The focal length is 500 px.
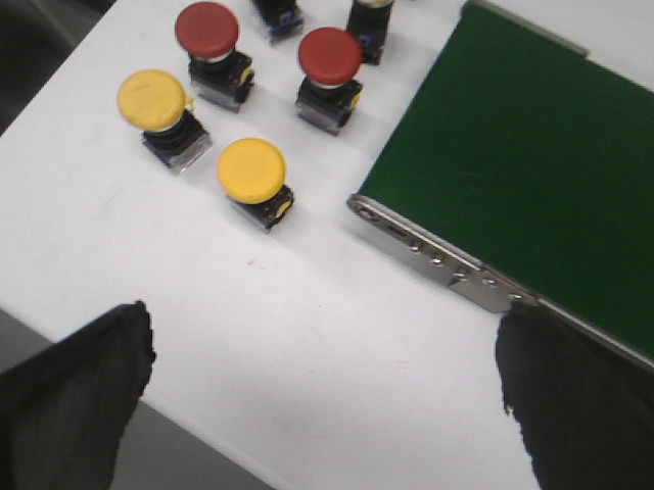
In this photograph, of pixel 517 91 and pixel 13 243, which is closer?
pixel 517 91

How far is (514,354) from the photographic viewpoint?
3.90 inches

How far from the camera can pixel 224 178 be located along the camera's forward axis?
0.896ft

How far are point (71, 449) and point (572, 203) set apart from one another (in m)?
0.276

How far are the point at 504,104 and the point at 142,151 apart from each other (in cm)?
24.1

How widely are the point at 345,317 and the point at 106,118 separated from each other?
21.9cm

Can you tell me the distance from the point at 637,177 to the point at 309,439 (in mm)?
246

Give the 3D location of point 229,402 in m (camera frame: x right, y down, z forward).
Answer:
(-0.061, 0.111, 0.311)

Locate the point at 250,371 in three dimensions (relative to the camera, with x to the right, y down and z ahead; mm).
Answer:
(-48, 94, 316)

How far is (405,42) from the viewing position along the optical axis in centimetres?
38.3

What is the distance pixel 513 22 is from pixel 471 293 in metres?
0.170

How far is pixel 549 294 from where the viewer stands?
0.268m

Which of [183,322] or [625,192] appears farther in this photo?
[183,322]

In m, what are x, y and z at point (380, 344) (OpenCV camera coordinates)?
(0.034, 0.079, 0.324)

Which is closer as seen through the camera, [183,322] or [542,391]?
[542,391]

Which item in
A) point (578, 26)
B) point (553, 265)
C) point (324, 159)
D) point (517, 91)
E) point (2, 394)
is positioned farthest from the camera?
point (578, 26)

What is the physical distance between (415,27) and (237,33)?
0.154 meters

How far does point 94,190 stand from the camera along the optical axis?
0.343 m

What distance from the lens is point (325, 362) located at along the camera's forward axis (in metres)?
0.320

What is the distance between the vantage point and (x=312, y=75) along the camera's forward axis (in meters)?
0.293

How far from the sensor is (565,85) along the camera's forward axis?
0.302 meters

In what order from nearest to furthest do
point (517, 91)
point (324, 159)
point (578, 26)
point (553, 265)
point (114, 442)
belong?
point (114, 442), point (553, 265), point (517, 91), point (324, 159), point (578, 26)

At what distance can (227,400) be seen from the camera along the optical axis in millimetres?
311
